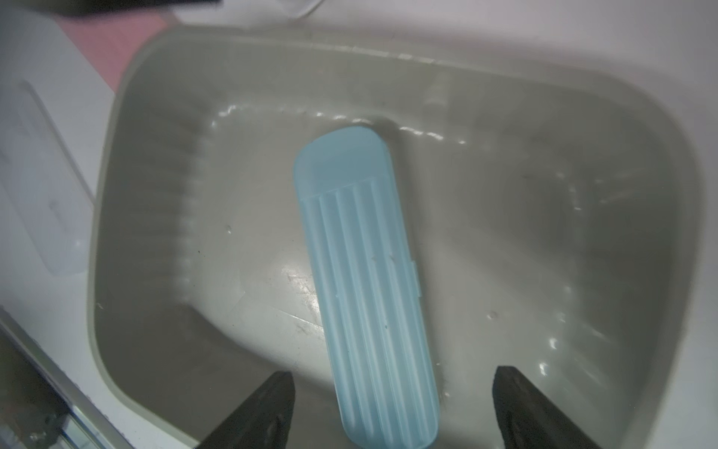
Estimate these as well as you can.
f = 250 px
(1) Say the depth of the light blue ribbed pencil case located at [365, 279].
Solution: 166 mm
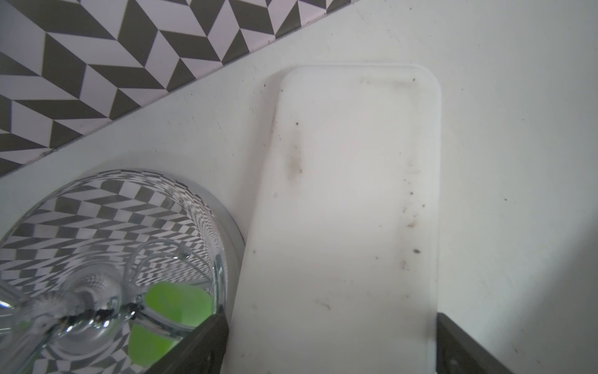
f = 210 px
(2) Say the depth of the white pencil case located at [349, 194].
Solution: 99 mm
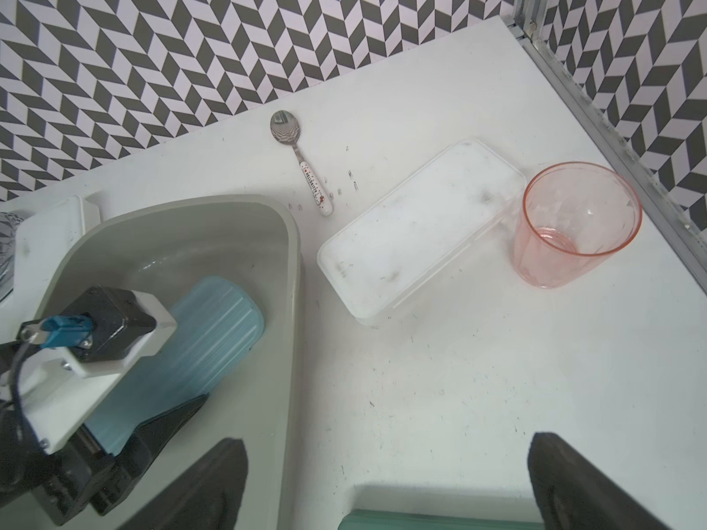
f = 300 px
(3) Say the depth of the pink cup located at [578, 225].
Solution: 256 mm
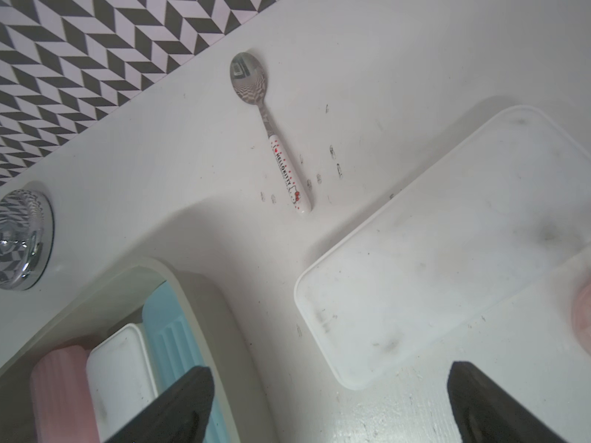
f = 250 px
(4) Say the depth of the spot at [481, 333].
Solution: 170 mm
